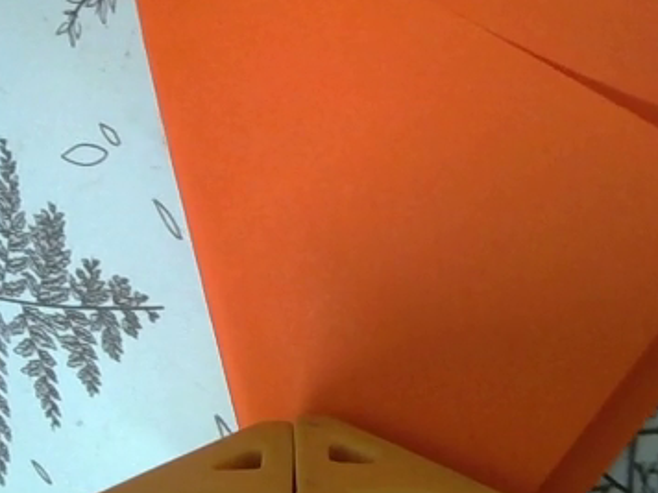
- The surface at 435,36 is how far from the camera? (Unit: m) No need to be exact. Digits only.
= 0.08
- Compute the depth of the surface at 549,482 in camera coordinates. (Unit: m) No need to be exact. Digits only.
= 0.08
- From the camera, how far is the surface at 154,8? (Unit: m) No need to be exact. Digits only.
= 0.10
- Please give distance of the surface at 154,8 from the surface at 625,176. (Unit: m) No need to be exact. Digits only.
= 0.06
